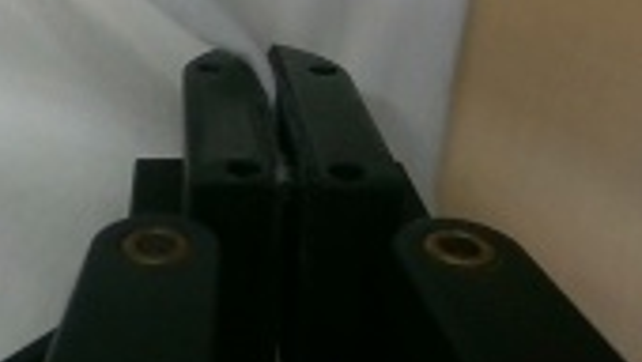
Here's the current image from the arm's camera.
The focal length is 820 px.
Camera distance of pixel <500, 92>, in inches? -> 4.5in, roughly.
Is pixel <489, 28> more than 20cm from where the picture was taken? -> no
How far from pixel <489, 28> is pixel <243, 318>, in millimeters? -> That's roughly 59mm.
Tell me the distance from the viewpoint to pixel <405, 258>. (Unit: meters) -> The depth is 0.073m.
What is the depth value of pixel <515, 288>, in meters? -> The depth is 0.070m.
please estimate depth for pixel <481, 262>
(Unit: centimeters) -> Estimated at 7.4cm.
